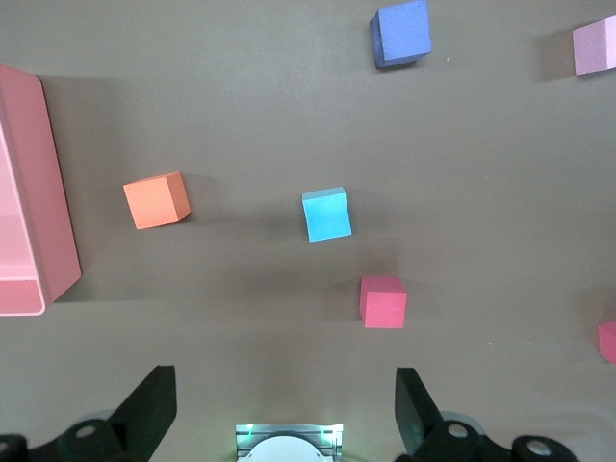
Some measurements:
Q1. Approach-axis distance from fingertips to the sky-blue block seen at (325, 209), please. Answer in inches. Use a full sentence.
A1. Looking down the gripper's axis, the fingertips are behind the sky-blue block seen at (325, 209) by 13.6 in.

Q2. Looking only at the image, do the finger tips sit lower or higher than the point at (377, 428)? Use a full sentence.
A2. In the image, the finger tips appear higher than the point at (377, 428).

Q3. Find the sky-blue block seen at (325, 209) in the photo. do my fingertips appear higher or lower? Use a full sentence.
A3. The fingertips are lower in the photo.

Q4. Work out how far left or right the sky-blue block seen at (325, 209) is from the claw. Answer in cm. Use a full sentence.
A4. The side-to-side move that centers the gripper on the sky-blue block seen at (325, 209) is 2.9 cm right.

